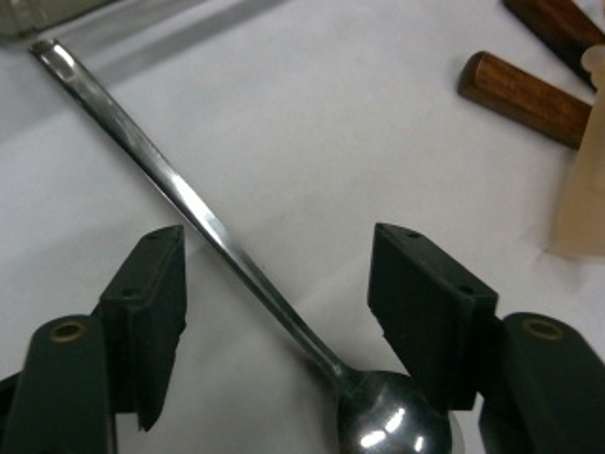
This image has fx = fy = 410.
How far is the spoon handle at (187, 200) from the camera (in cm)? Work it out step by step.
Physical size ≈ 13.4 cm
Edges: (42, 42), (344, 371)
Size in the image = √((344 − 42)² + (371 − 42)²) = 447 px
Depth = focal length × physical size ÷ size in the image = 410 × 13.4 ÷ 447 = 12.3 cm
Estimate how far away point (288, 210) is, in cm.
13.1
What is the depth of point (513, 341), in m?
0.061
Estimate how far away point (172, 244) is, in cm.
8.7
